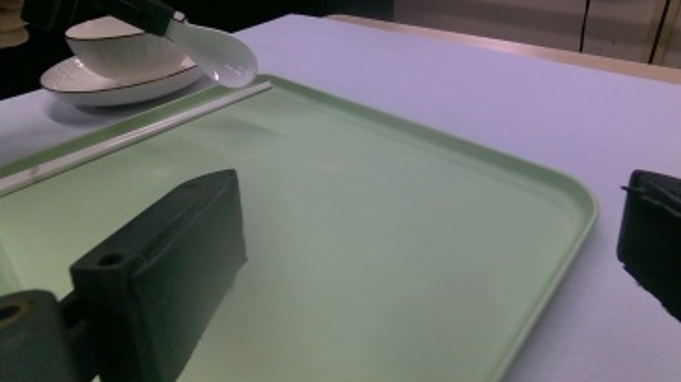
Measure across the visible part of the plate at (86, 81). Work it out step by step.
Real size ≈ 15.8 cm
Opposite edges: (41, 80), (193, 82)
Size in the image = √((193 − 41)² + (82 − 80)²) = 152 px
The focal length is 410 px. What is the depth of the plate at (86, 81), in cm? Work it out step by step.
Depth = focal length × real size / size in the image = 410 × 15.8 / 152 = 42.6 cm
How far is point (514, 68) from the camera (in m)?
0.46
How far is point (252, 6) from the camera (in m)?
1.13
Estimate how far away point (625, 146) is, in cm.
31.6
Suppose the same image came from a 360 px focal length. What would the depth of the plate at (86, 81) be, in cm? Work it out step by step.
Depth = focal length × real size / size in the image = 360 × 15.8 / 152 = 37.4 cm
